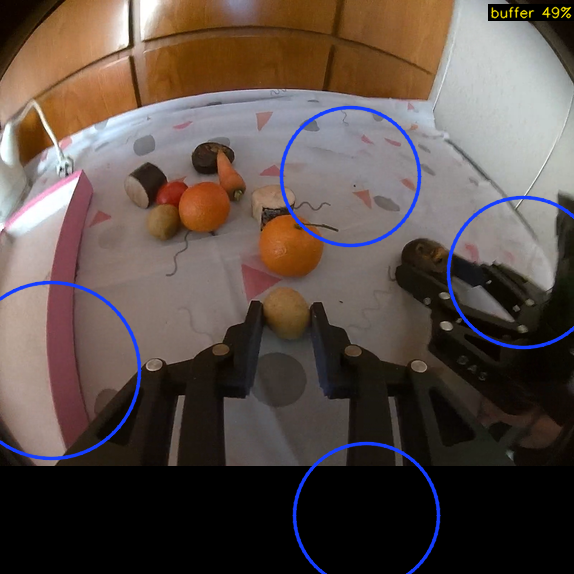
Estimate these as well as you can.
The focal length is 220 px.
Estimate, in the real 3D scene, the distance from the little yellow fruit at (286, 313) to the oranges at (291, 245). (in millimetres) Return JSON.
{"answer_mm": 38}
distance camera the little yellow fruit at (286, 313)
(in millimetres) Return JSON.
{"answer_mm": 109}
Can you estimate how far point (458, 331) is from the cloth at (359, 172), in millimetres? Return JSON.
{"answer_mm": 204}
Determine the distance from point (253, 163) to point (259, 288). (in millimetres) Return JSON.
{"answer_mm": 146}
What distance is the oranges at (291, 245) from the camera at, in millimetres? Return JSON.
{"answer_mm": 126}
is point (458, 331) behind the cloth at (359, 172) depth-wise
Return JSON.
{"answer": false}
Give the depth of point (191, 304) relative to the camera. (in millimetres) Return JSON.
{"answer_mm": 124}
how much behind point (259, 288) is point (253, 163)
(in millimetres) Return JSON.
{"answer_mm": 86}
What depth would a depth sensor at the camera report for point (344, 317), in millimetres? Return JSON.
{"answer_mm": 131}
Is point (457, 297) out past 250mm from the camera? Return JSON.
{"answer": false}
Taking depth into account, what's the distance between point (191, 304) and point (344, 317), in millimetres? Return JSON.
{"answer_mm": 96}
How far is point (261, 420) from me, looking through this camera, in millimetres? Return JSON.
{"answer_mm": 88}
